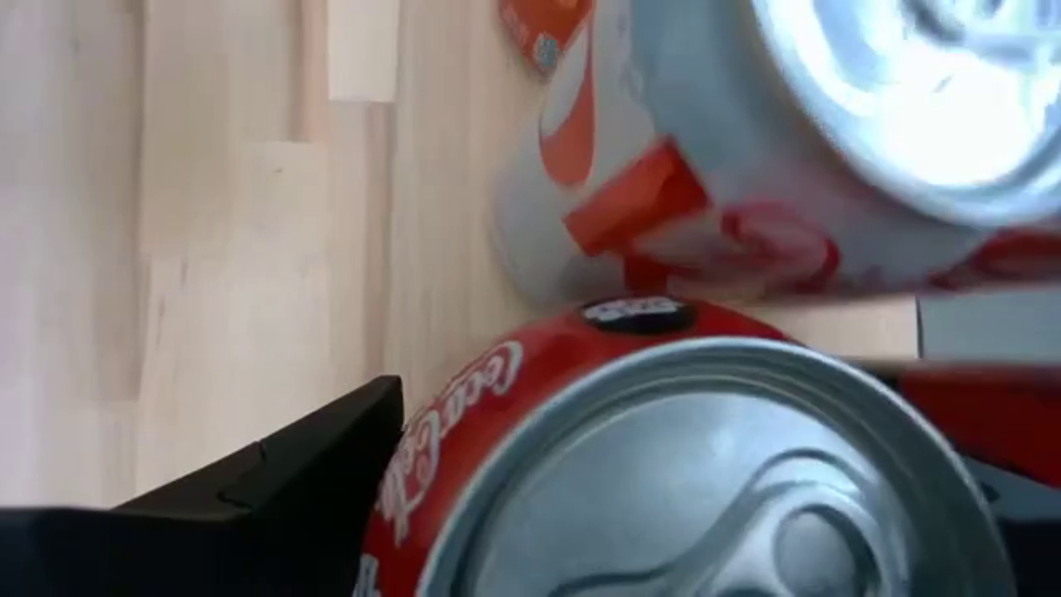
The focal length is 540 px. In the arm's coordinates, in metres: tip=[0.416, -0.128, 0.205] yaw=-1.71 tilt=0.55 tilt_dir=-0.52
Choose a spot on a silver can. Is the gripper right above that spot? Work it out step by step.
Silver can: at (748, 183)
Spot straight below the gripper: (467, 385)
Offset right in the picture ~ 0.004 m
Offset up in the picture ~ 0.026 m
Picture right, in the arm's axes = (cos(yaw), sin(yaw)) = (cos(-1.71), sin(-1.71)) = (-0.139, -0.990)
Picture up, in the arm's axes = (-sin(yaw), cos(yaw)) = (0.990, -0.139)
Move = offset right * picture right + offset up * picture up = 0.004 * (-0.139, -0.990) + 0.026 * (0.990, -0.139) = (0.025, -0.008) m
Goal = tip + move = (0.416, -0.128) + (0.025, -0.008) = (0.441, -0.136) m
Distance to move = sqrt(0.025**2 + (-0.008)**2) = 0.026 m
Lined up (within 0.02 m)? 0.026 >= 0.02, so no
